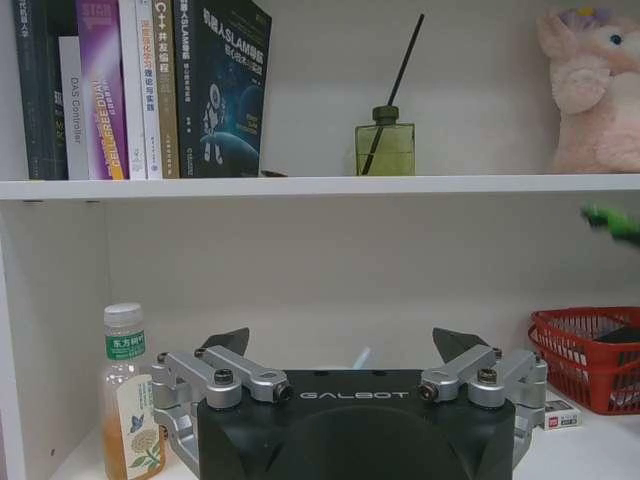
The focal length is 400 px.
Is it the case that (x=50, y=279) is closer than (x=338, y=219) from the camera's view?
Yes

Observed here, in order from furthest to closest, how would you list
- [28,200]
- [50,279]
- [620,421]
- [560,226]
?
[560,226]
[620,421]
[50,279]
[28,200]

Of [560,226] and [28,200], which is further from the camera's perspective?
[560,226]

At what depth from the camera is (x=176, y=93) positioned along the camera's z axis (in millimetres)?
441

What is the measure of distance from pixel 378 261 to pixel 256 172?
256 mm

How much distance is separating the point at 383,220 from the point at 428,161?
127 millimetres

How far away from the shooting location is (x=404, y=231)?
67.9 centimetres

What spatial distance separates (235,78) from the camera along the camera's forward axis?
0.533 metres

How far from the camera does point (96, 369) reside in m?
0.590

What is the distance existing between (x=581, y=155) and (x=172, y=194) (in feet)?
1.856

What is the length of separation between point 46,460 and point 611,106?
0.862 meters

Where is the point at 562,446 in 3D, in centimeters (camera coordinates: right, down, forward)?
(31.3, 26.0, 50.7)

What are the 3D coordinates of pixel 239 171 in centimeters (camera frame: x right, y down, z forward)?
(-11.6, -10.6, 56.3)

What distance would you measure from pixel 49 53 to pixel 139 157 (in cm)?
15.1

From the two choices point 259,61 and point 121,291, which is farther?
point 121,291

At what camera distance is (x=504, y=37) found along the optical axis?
658 mm

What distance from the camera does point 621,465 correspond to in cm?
47.0

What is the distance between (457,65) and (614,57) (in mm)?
218

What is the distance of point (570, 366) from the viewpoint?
1.972ft

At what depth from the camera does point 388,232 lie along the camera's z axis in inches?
26.62

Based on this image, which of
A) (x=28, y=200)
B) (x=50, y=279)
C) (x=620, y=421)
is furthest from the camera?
(x=620, y=421)

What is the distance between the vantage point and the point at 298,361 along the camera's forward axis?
2.257 feet

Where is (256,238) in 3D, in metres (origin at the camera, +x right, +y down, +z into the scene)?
(-0.107, -0.013, 0.657)
